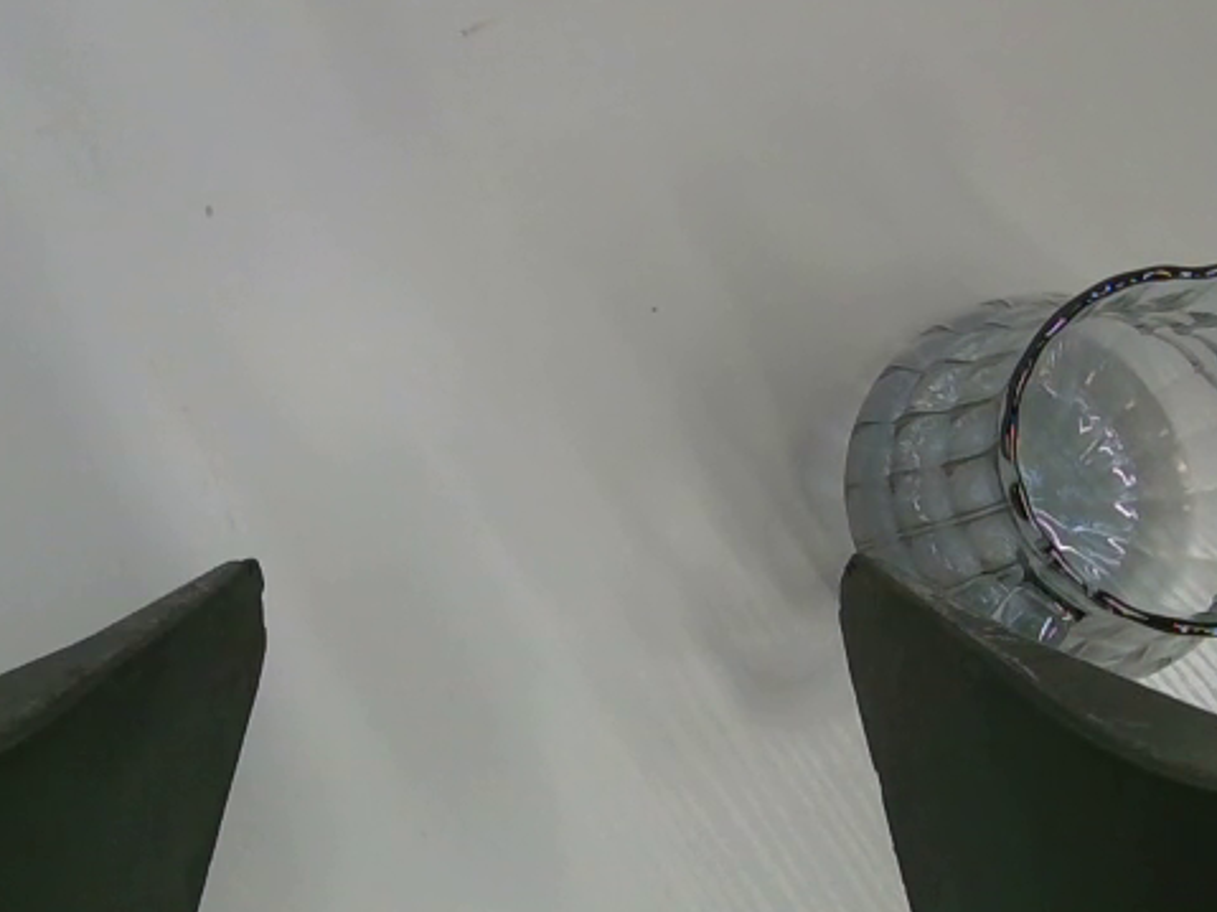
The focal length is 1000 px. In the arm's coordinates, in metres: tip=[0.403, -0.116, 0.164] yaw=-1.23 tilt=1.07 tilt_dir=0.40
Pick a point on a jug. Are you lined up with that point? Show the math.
Jug: pixel (1116, 473)
Where the gripper would land if lowered vertically: (607, 614)
Error right in the image ≈ 0.149 m
Error up in the image ≈ 0.038 m
Image right, in the arm's axes = (cos(yaw), sin(yaw)) = (cos(-1.23), sin(-1.23)) = (0.334, -0.942)
Image up, in the arm's axes = (-sin(yaw), cos(yaw)) = (0.942, 0.334)
Move = error right * image right + error up * image up = 0.149 * (0.334, -0.942) + 0.038 * (0.942, 0.334) = (0.086, -0.128) m
New position = tip + move = (0.403, -0.116) + (0.086, -0.128) = (0.489, -0.244) m
Length of the move = sqrt(0.086^2 + (-0.128)^2) = 0.154 m
Lined up (within 0.02 m)? 0.154 >= 0.02, so no
